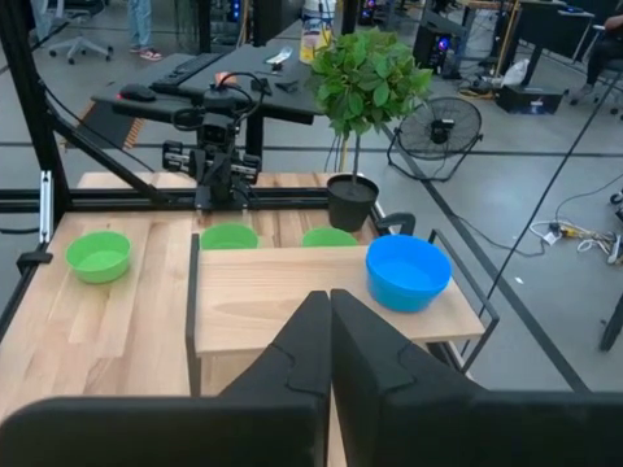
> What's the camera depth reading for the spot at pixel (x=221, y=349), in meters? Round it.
The spot at pixel (x=221, y=349) sits about 0.5 meters away.
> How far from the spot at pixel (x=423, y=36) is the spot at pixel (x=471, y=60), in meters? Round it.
Around 0.7 meters.
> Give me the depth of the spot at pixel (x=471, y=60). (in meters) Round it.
It's about 5.3 meters away.
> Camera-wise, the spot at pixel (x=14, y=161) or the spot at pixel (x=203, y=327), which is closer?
the spot at pixel (x=203, y=327)
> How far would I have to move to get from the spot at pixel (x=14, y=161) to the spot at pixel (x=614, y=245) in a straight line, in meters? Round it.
3.7 meters or so.
